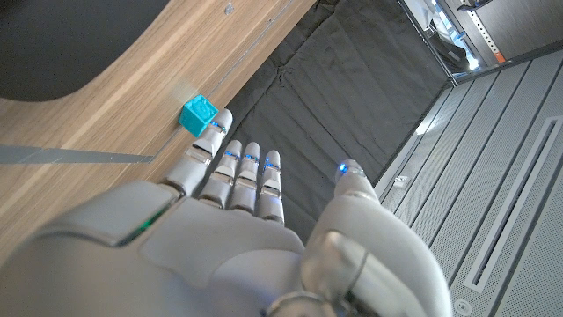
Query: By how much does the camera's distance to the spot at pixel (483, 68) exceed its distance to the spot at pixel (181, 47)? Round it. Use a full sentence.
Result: The spot at pixel (483, 68) is farther from the camera than the spot at pixel (181, 47) by 178cm.
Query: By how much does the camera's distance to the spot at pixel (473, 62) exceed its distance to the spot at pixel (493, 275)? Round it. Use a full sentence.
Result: The spot at pixel (473, 62) is farther from the camera than the spot at pixel (493, 275) by 101cm.
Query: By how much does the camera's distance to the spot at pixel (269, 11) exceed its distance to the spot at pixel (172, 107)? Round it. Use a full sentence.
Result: The spot at pixel (269, 11) is farther from the camera than the spot at pixel (172, 107) by 9cm.
